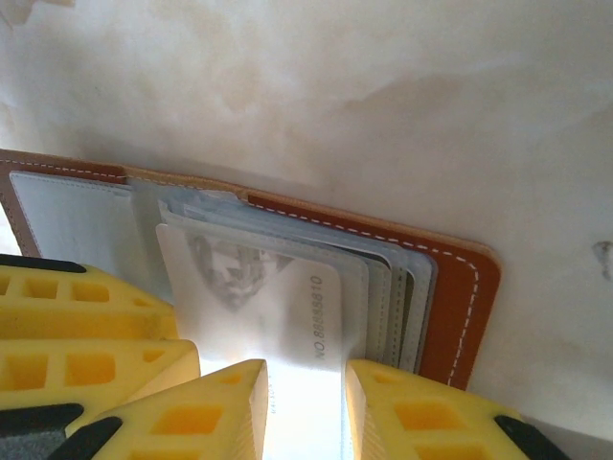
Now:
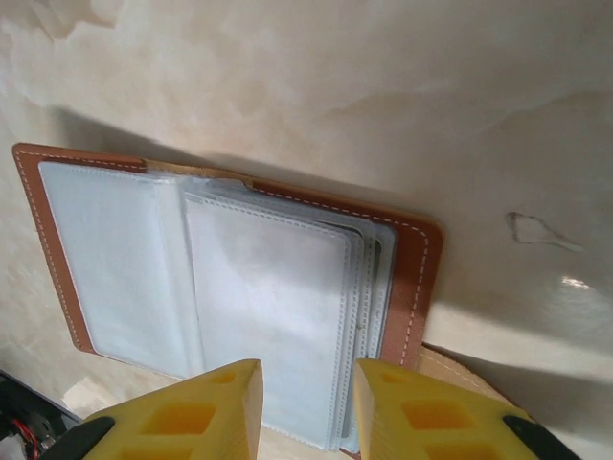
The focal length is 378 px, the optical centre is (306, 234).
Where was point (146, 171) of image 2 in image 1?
[124, 180]
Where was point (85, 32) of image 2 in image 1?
[44, 14]
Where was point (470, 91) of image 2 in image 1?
[549, 68]
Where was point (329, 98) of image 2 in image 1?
[341, 85]
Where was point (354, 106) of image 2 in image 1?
[376, 96]
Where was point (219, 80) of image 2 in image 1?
[201, 66]
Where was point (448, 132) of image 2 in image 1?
[512, 129]
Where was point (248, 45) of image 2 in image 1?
[233, 19]
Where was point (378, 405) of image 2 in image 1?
on the gripper
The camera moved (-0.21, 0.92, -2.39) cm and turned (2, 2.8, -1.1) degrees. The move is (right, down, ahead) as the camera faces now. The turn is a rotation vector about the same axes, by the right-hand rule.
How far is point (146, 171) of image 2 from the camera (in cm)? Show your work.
Same point in image 1: (124, 180)
Lens distortion: small
Corrected for the turn = (124, 180) rotated by (-2, -2.8, 1.1) degrees = (103, 188)
Parallax in x = 103 − 146 = -43 px
Pixels from centre = 103 − 306 = -203 px
Depth = (focal length × move right − pixels from centre × move ahead) ÷ parallax = (378 × (-0.21) − (-203) × (-2.39)) ÷ (-43) = (-79.38 − 485.17) ÷ (-43) = -564.55 ÷ (-43) = 13.1 cm
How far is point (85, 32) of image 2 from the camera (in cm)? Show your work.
Same point in image 1: (44, 14)
Lens distortion: small
Corrected for the turn = (44, 14) rotated by (-2, -2.8, 1.1) degrees = (26, 19)
Parallax in x = 26 − 85 = -59 px
Pixels from centre = 26 − 306 = -280 px
Depth = (focal length × move right − pixels from centre × move ahead) ÷ parallax = (378 × (-0.21) − (-280) × (-2.39)) ÷ (-59) = (-79.38 − 669.2) ÷ (-59) = -748.58 ÷ (-59) = 12.7 cm
